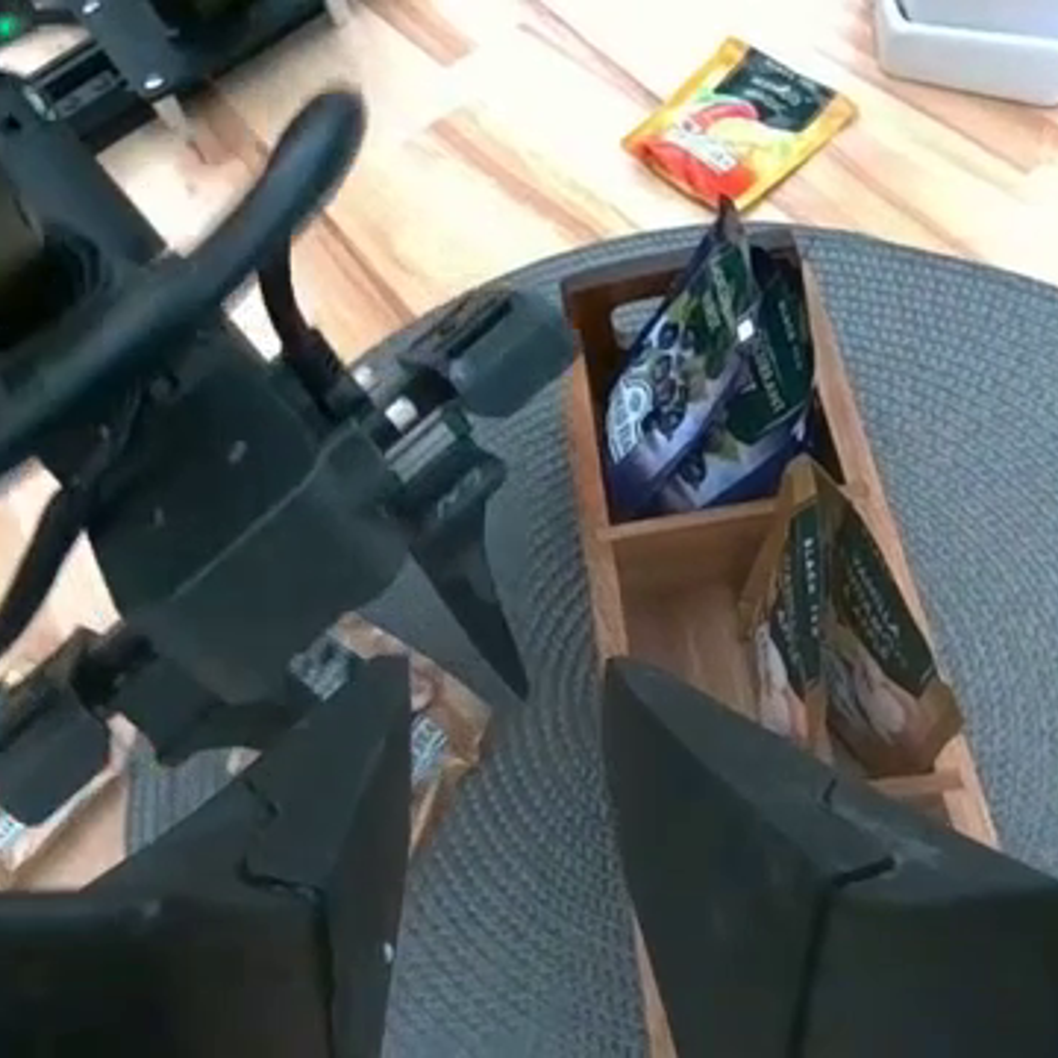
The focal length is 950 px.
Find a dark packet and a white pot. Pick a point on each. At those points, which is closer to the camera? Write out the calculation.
Dark packet: pixel (730, 471), depth ≈ 25.6 cm
White pot: pixel (1030, 69), depth ≈ 34.8 cm
Depths: 25.6 < 34.8
Closer to the camera: dark packet
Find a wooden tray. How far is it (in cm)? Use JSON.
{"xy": [671, 562], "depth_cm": 27.1}
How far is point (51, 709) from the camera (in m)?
0.226
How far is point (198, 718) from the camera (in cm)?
23.3
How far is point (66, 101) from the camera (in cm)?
51.0
